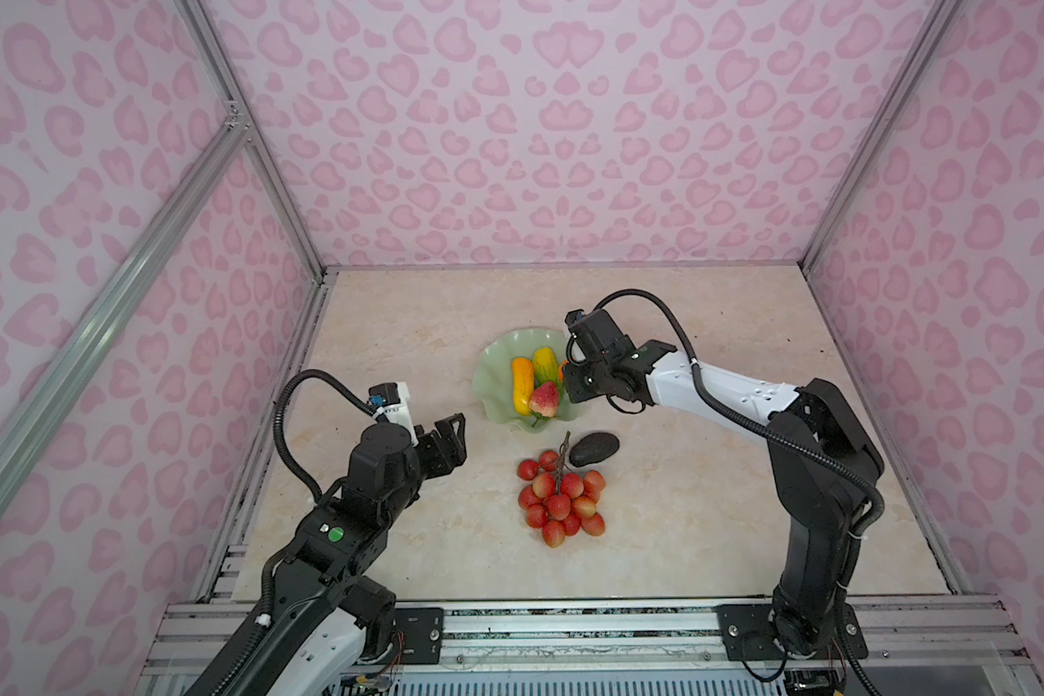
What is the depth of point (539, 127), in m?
1.004
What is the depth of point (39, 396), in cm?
56.1
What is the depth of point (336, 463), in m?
0.566
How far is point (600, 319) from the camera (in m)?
0.734
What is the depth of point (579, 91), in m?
0.955
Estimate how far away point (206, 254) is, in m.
0.882
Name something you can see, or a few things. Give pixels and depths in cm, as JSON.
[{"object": "left aluminium frame strut", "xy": [231, 131], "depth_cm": 90.9}, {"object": "aluminium base rail", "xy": [504, 640], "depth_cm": 75.8}]
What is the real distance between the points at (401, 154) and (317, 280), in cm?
41.6
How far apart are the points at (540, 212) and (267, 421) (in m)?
0.717
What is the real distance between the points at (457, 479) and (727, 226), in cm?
81.6
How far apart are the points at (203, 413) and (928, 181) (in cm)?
131.9
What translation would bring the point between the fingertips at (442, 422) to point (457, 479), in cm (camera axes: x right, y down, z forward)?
0.6, 12.4, 11.0
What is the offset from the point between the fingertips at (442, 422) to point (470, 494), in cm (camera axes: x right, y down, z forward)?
3.2, 14.3, 9.3
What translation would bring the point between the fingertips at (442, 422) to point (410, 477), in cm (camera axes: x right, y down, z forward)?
-0.4, 2.5, -18.4
